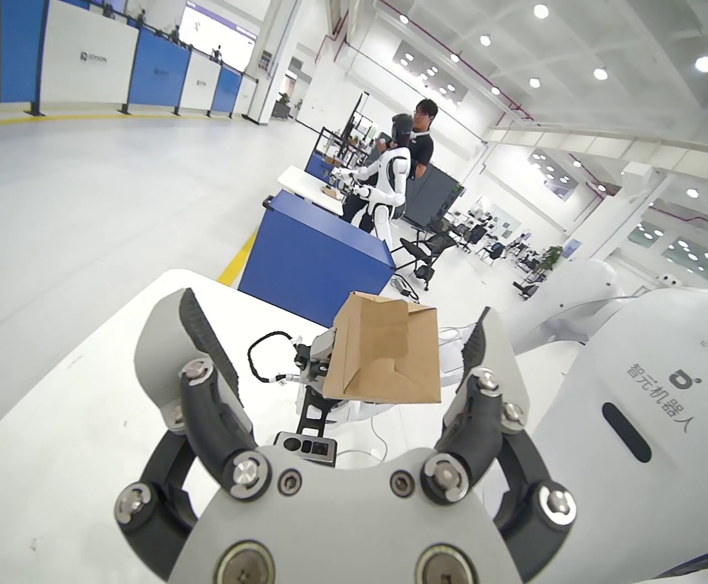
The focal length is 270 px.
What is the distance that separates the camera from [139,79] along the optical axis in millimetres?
3289

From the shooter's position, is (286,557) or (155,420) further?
(155,420)

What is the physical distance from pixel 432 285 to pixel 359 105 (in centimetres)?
363.0

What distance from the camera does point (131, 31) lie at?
278.5cm

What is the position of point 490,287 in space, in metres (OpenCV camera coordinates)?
(3.107, -0.234, 5.553)

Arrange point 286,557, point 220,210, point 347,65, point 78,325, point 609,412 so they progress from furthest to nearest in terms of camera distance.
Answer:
point 347,65 → point 220,210 → point 78,325 → point 609,412 → point 286,557

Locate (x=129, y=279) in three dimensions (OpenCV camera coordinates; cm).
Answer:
(-121.5, -10.9, 144.5)

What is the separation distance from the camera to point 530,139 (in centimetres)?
593.5

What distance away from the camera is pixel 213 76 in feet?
15.688

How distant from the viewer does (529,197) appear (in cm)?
650.2

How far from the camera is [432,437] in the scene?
162.3cm

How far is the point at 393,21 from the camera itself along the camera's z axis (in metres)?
5.489

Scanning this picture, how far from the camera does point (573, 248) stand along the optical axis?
5.637 m

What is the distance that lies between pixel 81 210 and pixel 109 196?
1.060 ft

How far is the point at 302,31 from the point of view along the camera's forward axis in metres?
5.704

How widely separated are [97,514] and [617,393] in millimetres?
648

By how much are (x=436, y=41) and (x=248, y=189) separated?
584.1 centimetres

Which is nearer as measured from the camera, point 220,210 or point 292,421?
point 292,421

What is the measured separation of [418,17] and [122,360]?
7.885 meters

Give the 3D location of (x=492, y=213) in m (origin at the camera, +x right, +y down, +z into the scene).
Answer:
(3.831, -2.223, 6.753)

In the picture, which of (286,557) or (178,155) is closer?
(286,557)

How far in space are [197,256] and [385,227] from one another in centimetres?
167.7

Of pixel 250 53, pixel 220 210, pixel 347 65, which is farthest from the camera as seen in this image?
pixel 347 65
